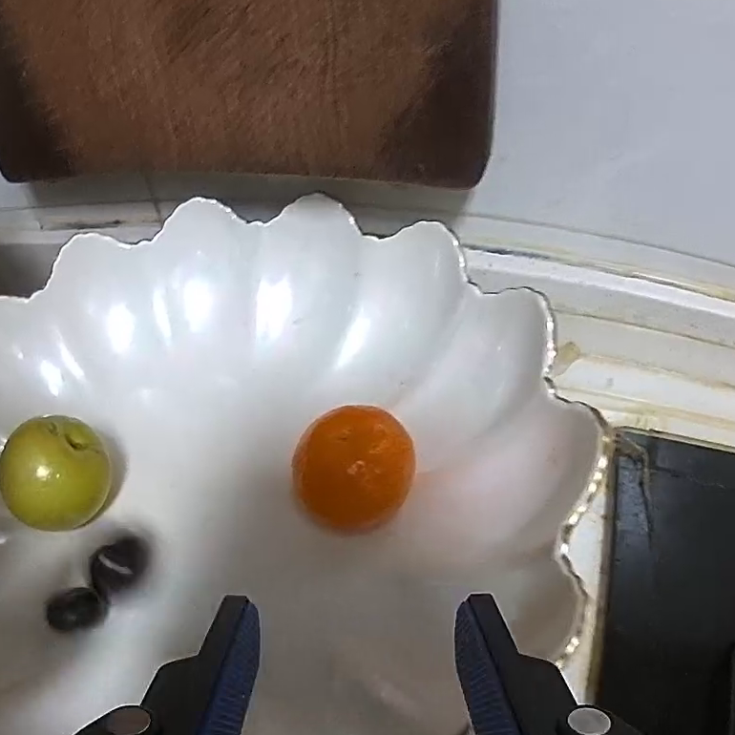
Q1. How much jaw opening does the orange round fruit located at (356, 460) require, in centimetres? Roughly is fine. Format: JSON
A1. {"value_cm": 4}

Q2. Who is nearer to the camera, the orange round fruit located at (356, 460) or the white scalloped bowl located at (202, 344)? Format: JSON
A2. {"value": "orange round fruit"}

Q3. Can you measure the white scalloped bowl located at (202, 344) to the orange round fruit located at (356, 460), in centimetres? Roughly is fine. Format: JSON
A3. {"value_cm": 12}

Q4. Tell me the distance between the camera and the yellow-green round fruit located at (53, 464). Report lengths in centimetres. Roughly is fine. Format: JSON
A4. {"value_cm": 20}

